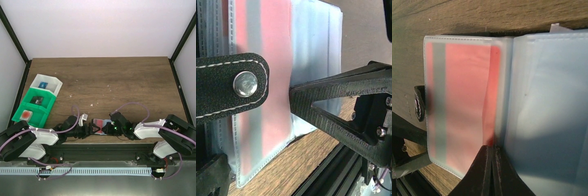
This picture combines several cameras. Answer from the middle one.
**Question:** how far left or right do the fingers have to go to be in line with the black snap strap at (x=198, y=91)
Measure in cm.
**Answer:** left 3.6

